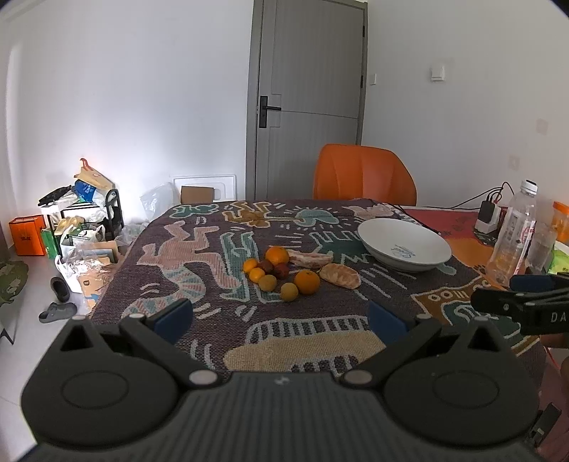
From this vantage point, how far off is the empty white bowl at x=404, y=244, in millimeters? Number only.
540
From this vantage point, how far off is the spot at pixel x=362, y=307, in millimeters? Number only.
362
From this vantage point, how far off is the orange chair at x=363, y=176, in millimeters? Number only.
1064
